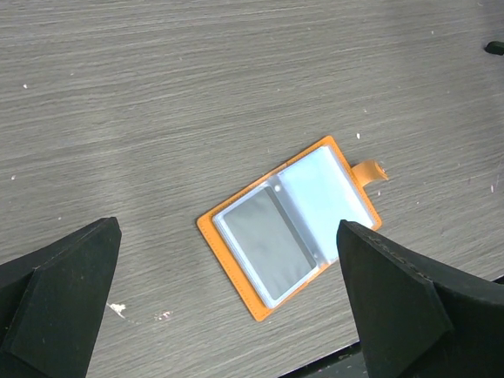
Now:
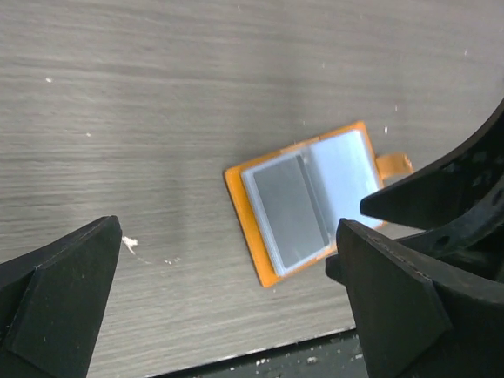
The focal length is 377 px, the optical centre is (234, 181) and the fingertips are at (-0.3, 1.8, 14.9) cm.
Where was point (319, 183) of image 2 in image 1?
[295, 209]
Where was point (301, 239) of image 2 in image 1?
[286, 268]
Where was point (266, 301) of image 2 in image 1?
[264, 334]
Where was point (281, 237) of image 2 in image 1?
[265, 270]
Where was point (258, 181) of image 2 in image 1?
[231, 221]
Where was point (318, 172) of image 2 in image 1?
[291, 199]
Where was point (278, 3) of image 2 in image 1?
[219, 42]
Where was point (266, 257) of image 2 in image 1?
[254, 292]
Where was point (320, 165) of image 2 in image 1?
[292, 190]
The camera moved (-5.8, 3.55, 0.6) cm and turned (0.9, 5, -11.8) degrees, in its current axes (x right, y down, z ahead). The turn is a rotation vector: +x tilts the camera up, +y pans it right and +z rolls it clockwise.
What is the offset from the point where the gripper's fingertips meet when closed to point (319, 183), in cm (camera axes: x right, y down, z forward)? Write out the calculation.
Same point in image 1: (295, 209)
Lens distortion: small
Without the rotation = (295, 209) rotated by (-0.9, -5, 11.8) degrees = (254, 223)
Shift in x = 254 − 319 = -65 px
Pixels from centre = 254 − 234 = 20 px
Depth = (focal length × move right − pixels from centre × move ahead) / shift = (377 × (-5.8) − 20 × 0.6) / (-65) = (-2186.6 − 12) / (-65) = -2198.6 / (-65) = 33.8 cm
Right of the camera = (x − centre x) × depth / focal length = (319 − 234) × 33.8 / 377 = 7.6 cm
Down from the camera = (y − centre y) × depth / focal length = (183 − 181) × 33.8 / 377 = 0.2 cm
Offset = (right, down, depth) − fingertips = (7.6, 0.2, 33.8) − (-0.3, 1.8, 14.9) = (7.9, -1.6, 18.9) cm
Between the fingers? no
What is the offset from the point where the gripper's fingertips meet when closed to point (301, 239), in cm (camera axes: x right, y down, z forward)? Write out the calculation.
Same point in image 1: (286, 268)
Lens distortion: small
Without the rotation = (286, 268) rotated by (-0.9, -5, 11.8) degrees = (234, 279)
Shift in x = 234 − 301 = -67 px
Pixels from centre = 234 − 234 = 0 px
Depth = (focal length × move right − pixels from centre × move ahead) / shift = (377 × (-5.8) − 0 × 0.6) / (-67) = (-2186.6 − 0) / (-67) = -2186.6 / (-67) = 32.6 cm
Right of the camera = (x − centre x) × depth / focal length = (301 − 234) × 32.6 / 377 = 5.8 cm
Down from the camera = (y − centre y) × depth / focal length = (239 − 181) × 32.6 / 377 = 5.0 cm
Offset = (right, down, depth) − fingertips = (5.8, 5.0, 32.6) − (-0.3, 1.8, 14.9) = (6.1, 3.2, 17.7) cm
Between the fingers? no
